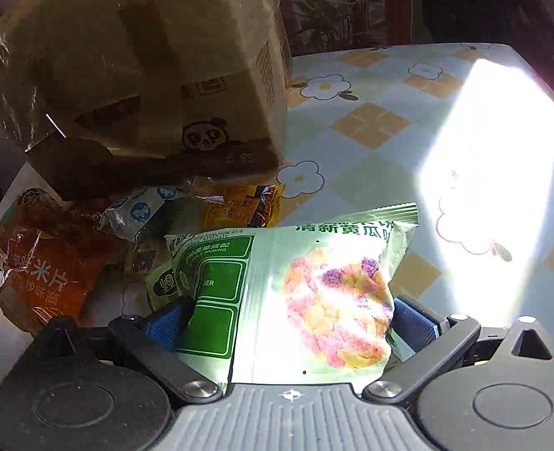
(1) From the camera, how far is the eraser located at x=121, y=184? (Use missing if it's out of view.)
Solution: missing
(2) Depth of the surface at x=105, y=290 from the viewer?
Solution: 9.6 inches
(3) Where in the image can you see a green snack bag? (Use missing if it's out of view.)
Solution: x=295, y=294
